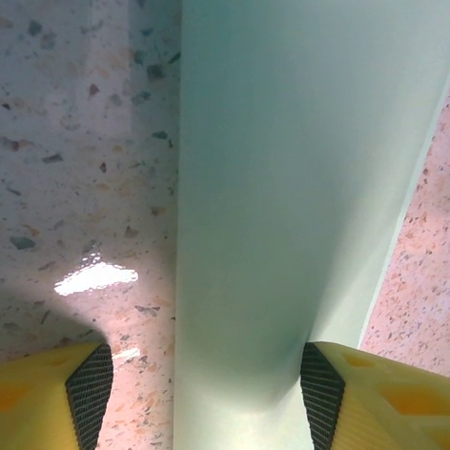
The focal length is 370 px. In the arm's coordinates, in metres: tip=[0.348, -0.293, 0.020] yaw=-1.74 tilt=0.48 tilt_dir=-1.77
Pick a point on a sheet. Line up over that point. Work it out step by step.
Sheet: at (295, 183)
Where the gripper would land: (193, 341)
Gap right in the image ≈ 0.028 m
Gap up in the image ≈ 0.039 m
Image right, in the arm's axes = (cos(yaw), sin(yaw)) = (cos(-1.74), sin(-1.74)) = (-0.168, -0.986)
Image up, in the arm's axes = (-sin(yaw), cos(yaw)) = (0.986, -0.168)
Move = gap right * image right + gap up * image up = 0.028 * (-0.168, -0.986) + 0.039 * (0.986, -0.168) = (0.034, -0.034) m
New position = tip + move = (0.348, -0.293) + (0.034, -0.034) = (0.382, -0.327) m
Length of the move = sqrt(0.034^2 + (-0.034)^2) = 0.048 m
Already lined up (within 0.02 m)? 0.048 >= 0.02, so no
